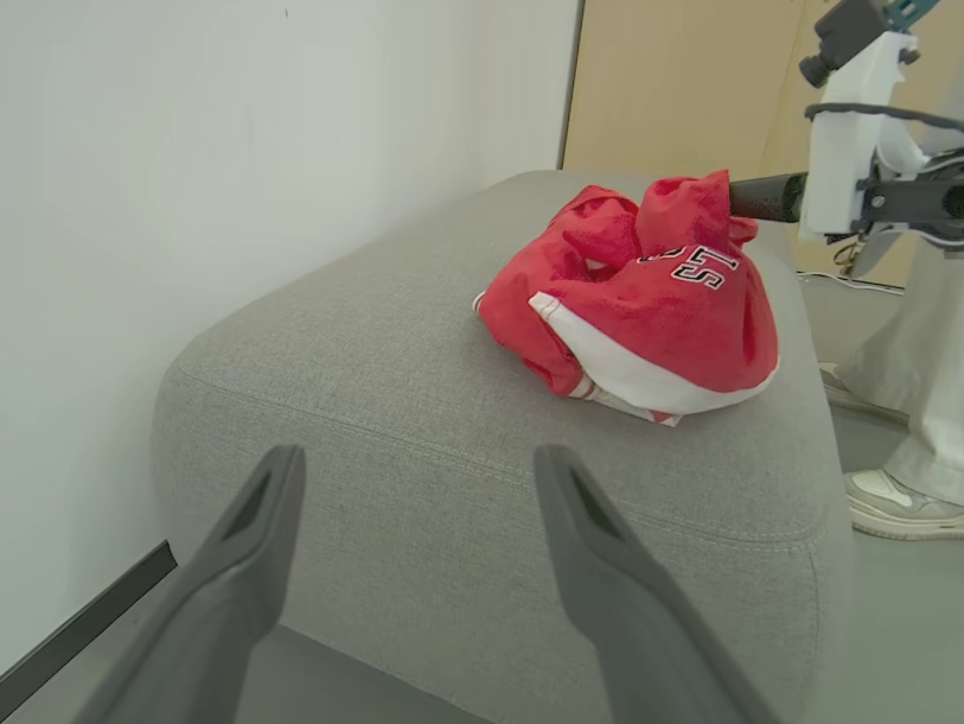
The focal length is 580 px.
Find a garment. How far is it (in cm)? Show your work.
Location: (624, 303)
Edge pixels: (489, 331), (760, 281)
Span in pixels = sqrt((760 - 489)^2 + (331 - 281)^2) = 276 px
Physical span: about 16.9 cm
Distance = focal length * physical span / span in pixels = 580 * 16.9 / 276 = 35.5 cm
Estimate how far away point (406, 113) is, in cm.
92.1
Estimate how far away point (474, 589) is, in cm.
38.1
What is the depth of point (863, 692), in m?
0.582
